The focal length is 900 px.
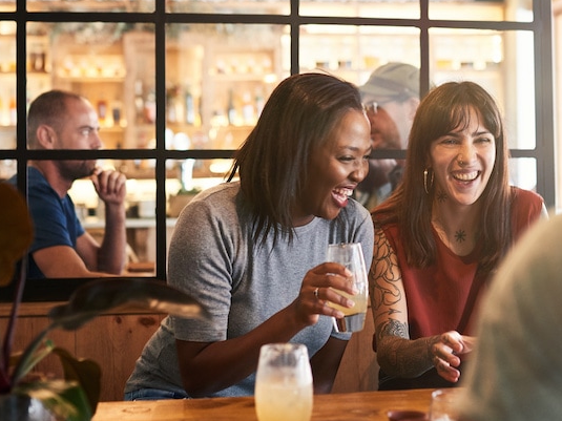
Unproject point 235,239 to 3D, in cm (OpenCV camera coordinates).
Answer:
(-10, 7, 206)

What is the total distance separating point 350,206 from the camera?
2.32 m

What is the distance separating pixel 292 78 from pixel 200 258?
0.51 m

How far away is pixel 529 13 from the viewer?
3286mm

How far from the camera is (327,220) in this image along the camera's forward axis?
2.25 metres

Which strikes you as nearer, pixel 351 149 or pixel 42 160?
pixel 351 149

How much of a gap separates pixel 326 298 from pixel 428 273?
695 millimetres

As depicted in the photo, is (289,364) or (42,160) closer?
(289,364)

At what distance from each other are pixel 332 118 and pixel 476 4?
1.38m

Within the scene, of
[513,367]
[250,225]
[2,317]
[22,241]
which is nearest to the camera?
[513,367]

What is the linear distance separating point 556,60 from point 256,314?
537cm

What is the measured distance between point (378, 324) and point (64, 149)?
1402mm

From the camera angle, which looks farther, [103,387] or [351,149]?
[103,387]

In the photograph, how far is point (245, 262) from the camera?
2073 mm

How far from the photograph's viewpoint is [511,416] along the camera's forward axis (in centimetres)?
69

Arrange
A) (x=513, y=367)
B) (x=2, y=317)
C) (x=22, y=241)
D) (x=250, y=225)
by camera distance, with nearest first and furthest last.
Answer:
1. (x=513, y=367)
2. (x=22, y=241)
3. (x=250, y=225)
4. (x=2, y=317)

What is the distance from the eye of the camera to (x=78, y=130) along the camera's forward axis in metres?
3.14

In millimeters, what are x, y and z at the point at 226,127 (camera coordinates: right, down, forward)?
(-213, -326, 3542)

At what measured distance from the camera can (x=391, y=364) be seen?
6.93ft

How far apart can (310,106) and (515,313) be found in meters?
1.45

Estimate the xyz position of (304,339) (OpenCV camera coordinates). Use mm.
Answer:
(54, 302, 2096)

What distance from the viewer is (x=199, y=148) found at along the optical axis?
322 cm

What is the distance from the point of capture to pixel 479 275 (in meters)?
2.30
